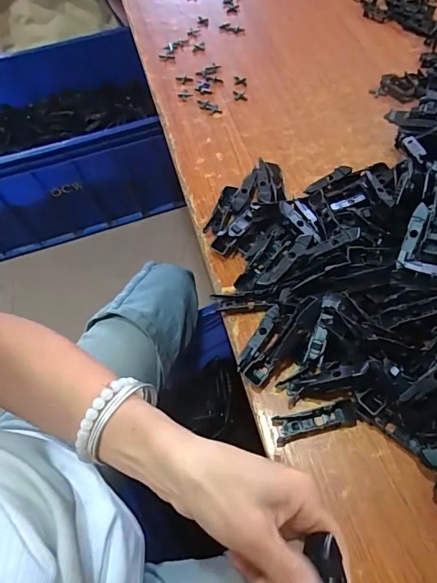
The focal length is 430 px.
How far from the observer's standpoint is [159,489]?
27.0cm

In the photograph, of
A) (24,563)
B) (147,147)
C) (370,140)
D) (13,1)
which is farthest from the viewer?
(13,1)

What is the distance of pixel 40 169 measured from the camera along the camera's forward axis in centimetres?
102.0

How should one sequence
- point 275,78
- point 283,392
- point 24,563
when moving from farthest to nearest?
point 275,78 → point 283,392 → point 24,563

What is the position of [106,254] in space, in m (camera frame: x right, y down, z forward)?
(-0.306, -0.108, 1.260)

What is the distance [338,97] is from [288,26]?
0.18m

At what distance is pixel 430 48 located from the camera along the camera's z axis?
1.853ft

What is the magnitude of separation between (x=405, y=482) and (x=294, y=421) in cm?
9.8

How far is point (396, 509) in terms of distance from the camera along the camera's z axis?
0.31 meters

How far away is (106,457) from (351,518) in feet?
0.61

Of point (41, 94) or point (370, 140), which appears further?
point (41, 94)

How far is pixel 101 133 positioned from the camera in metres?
0.99

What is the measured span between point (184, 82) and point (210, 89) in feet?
0.14

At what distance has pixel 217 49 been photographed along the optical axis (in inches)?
24.45

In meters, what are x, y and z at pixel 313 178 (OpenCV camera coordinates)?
(0.114, -0.134, 0.488)

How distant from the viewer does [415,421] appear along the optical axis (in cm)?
32.3

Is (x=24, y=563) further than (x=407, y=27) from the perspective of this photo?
No

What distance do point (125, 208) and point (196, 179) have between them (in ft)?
2.42

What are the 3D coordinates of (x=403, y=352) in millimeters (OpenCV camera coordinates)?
(156, 51, 340)

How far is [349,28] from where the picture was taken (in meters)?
0.61

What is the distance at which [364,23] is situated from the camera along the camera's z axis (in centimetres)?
61.4

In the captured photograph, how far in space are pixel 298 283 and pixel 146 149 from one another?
30.58 inches

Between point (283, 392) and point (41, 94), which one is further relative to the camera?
point (41, 94)
